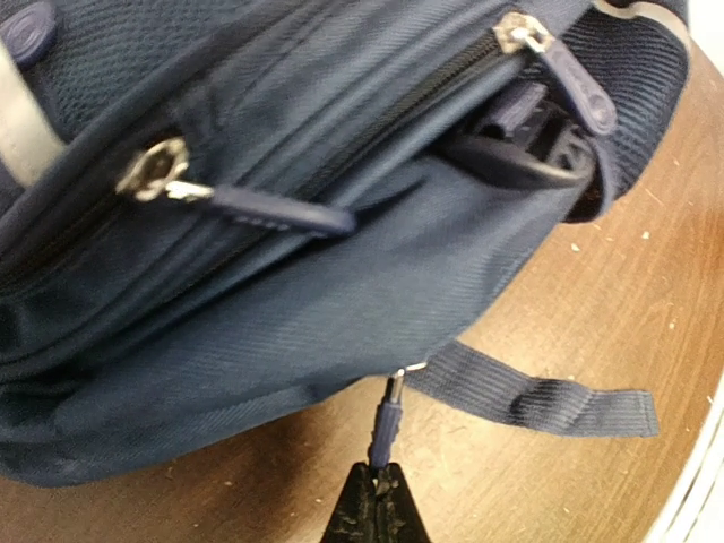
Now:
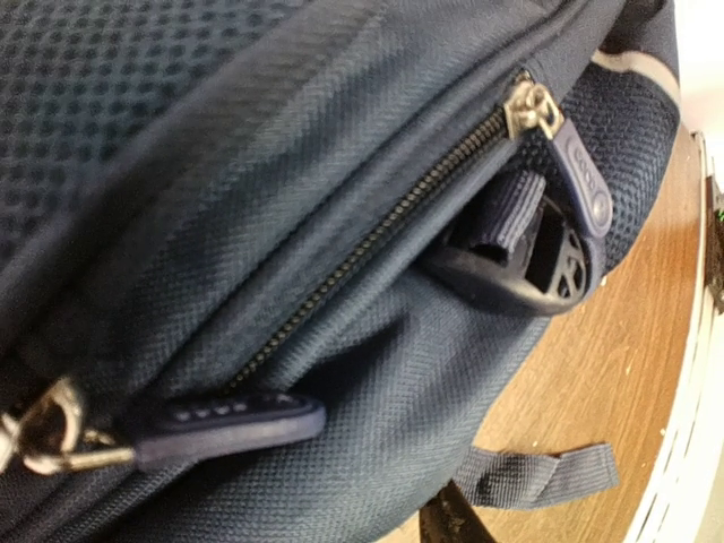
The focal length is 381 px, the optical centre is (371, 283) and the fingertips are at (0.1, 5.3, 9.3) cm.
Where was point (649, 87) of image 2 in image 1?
[656, 29]
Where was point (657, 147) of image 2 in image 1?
[665, 77]
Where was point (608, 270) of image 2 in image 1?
[625, 187]
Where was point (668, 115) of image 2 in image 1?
[674, 52]
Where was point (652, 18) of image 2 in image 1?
out of view
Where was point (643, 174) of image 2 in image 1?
[650, 98]
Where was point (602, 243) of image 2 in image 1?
[611, 149]
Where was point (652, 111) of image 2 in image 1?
[658, 48]
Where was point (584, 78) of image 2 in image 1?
[588, 20]
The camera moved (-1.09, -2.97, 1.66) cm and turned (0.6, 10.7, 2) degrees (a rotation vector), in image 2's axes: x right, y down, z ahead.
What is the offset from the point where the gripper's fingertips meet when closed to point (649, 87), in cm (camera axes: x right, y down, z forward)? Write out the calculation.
In image 1: (656, 29)
Lens distortion: too large to triangulate
Depth ≈ 9.0 cm
Right of the camera ≈ 9.1 cm
Down from the camera ≈ -6.4 cm
Offset = (right, down, depth) − fingertips = (9.1, -6.4, 9.0) − (0.1, 5.3, 9.3) = (9.0, -11.7, -0.3) cm
Is that point where the fingertips would close? no
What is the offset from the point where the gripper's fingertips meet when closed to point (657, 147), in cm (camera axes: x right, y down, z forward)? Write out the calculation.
In image 1: (665, 77)
Lens distortion: too large to triangulate
Depth ≈ 9.2 cm
Right of the camera ≈ 9.1 cm
Down from the camera ≈ -4.3 cm
Offset = (right, down, depth) − fingertips = (9.1, -4.3, 9.2) − (0.1, 5.3, 9.3) = (9.0, -9.6, -0.1) cm
Is that point where the fingertips would close? no
